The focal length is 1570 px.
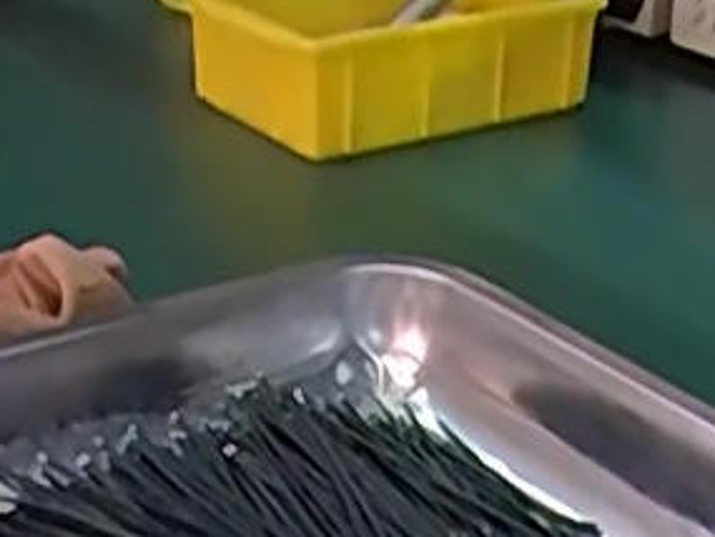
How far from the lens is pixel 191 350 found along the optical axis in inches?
20.74

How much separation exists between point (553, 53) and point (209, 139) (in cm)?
19.0

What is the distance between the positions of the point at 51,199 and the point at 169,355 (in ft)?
2.36

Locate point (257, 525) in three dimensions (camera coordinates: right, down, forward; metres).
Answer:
(-0.028, 0.071, 0.435)

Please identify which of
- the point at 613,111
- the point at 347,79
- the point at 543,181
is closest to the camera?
the point at 347,79

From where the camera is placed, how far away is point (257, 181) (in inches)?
32.84

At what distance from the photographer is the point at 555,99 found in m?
0.84

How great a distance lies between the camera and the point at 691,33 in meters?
0.93

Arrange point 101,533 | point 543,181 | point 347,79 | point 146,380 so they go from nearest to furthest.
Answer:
point 101,533, point 146,380, point 347,79, point 543,181

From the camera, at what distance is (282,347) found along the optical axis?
1.775 feet

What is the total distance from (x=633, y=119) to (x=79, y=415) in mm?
530

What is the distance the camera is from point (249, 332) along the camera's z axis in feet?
1.76

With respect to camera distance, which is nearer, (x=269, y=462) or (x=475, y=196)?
(x=269, y=462)

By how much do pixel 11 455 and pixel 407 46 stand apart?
0.36 meters

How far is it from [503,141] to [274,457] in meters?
0.39

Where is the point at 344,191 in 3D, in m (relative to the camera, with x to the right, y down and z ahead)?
(-0.006, -0.039, 0.795)

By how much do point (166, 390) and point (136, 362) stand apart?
1.5 centimetres

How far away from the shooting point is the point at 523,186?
0.86 m

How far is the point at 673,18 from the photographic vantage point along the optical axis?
3.040ft

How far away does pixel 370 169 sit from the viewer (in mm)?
794

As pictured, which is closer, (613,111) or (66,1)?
(613,111)

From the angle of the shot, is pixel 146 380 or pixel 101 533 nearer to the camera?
pixel 101 533

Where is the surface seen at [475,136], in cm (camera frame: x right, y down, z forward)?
(6.1, -6.9, 81.6)
